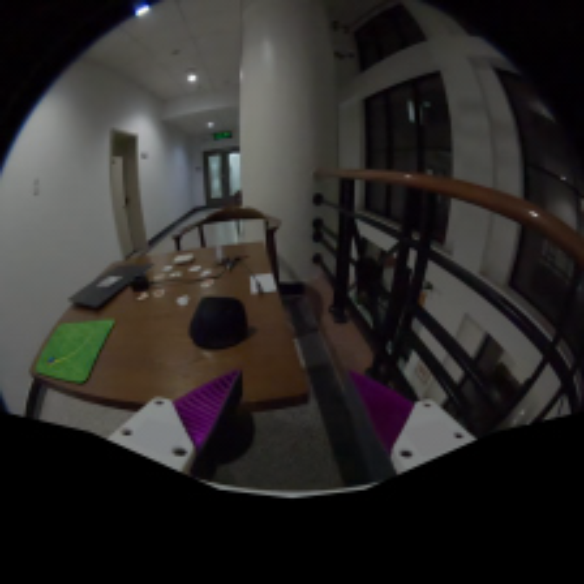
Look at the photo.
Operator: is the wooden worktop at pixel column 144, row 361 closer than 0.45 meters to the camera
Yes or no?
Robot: Yes.
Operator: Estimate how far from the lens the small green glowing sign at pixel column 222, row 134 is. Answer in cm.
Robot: 526.7 centimeters.
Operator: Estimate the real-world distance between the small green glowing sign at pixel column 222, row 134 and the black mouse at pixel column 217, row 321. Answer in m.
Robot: 7.017 meters.
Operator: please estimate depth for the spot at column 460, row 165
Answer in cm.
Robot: 230.8 centimeters.
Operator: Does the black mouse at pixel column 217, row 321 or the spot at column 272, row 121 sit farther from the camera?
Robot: The spot at column 272, row 121.
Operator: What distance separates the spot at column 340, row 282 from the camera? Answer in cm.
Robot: 135.9 centimeters.
